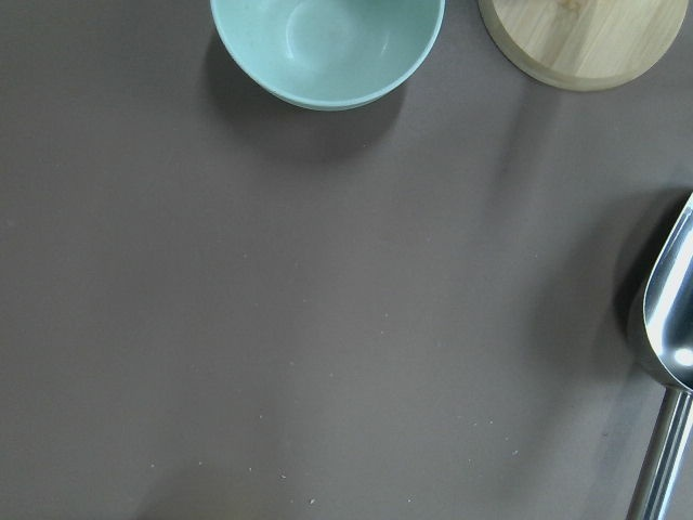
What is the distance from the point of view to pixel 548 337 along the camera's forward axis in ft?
1.12

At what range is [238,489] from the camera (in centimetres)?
32.7

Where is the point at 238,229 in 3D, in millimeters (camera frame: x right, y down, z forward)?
(-72, -19, 332)

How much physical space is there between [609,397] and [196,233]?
0.983 feet

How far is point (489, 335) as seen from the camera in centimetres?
33.9

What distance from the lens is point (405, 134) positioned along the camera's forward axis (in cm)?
34.0

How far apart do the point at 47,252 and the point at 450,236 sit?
26.6 centimetres

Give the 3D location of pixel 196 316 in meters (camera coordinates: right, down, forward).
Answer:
(-0.099, 0.038, 0.329)

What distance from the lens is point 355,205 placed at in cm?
33.7

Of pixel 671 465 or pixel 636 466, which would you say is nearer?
pixel 671 465

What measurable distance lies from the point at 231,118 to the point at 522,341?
0.25 meters

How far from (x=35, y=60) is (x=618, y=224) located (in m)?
0.41

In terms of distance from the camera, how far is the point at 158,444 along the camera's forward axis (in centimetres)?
32.5

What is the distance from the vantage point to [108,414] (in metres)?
0.32

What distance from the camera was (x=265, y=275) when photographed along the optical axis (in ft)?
1.09

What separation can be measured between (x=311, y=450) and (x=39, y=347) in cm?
18.8

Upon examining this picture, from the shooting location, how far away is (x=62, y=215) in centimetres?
32.6

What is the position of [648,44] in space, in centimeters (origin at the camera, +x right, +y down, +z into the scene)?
(20.5, -14.6, 34.1)

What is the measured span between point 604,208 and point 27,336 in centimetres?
39.4

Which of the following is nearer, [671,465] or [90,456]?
[671,465]
